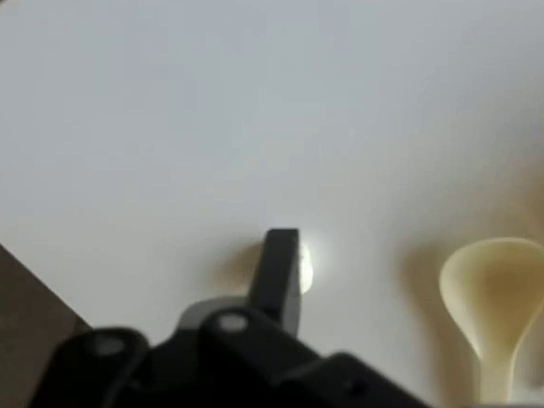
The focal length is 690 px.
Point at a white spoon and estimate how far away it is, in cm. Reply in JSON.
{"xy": [497, 273], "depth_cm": 22.7}
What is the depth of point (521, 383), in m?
0.260
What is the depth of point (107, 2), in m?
0.187
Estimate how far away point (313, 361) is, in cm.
9.8
